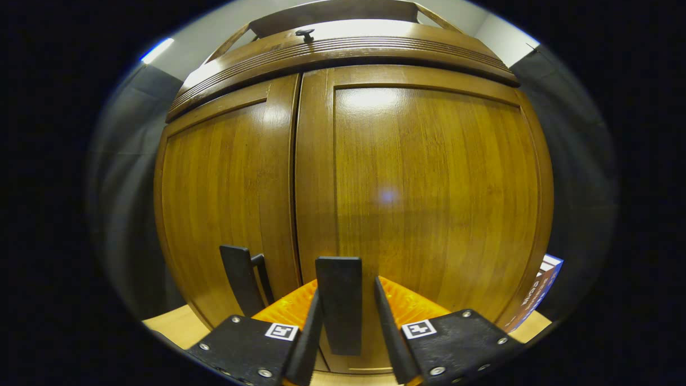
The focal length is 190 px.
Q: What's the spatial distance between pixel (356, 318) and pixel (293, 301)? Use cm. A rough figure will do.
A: 5
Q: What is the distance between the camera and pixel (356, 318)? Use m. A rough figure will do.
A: 0.11
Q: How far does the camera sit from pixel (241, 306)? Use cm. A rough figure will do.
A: 12
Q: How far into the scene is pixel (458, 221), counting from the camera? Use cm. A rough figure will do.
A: 13
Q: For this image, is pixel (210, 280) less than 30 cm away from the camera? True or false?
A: true
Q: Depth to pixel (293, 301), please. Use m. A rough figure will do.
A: 0.10
